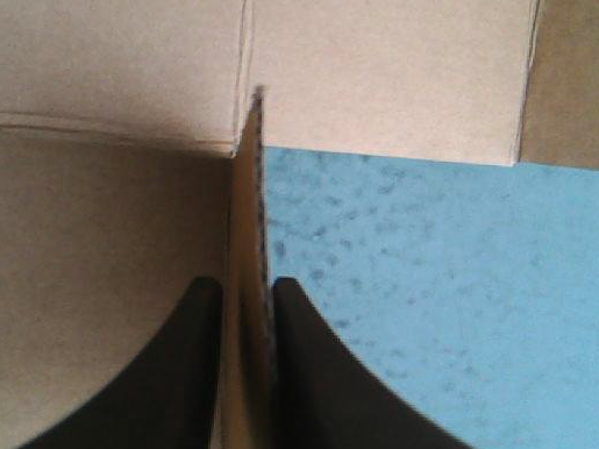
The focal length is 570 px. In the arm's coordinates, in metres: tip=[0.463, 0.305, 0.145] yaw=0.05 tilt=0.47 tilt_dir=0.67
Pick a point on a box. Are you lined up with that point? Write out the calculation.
Box: at (42, 20)
Going straight down, the gripper lands at: (172, 258)
Offset right in the image ≈ -0.036 m
Offset up in the image ≈ 0.067 m
Image right, in the arm's axes = (cos(yaw), sin(yaw)) = (cos(0.05), sin(0.05)) = (0.999, 0.050)
Image up, in the arm's axes = (-sin(yaw), cos(yaw)) = (-0.050, 0.999)
Move = offset right × image right + offset up × image up = -0.036 × (0.999, 0.050) + 0.067 × (-0.050, 0.999) = (-0.039, 0.065) m
Target = tip + move = (0.463, 0.305) + (-0.039, 0.065) = (0.424, 0.370) m
Length of the move = √((-0.039)² + 0.065²) = 0.076 m
Lined up (within 0.02 m)? 0.076 ≥ 0.02, so no
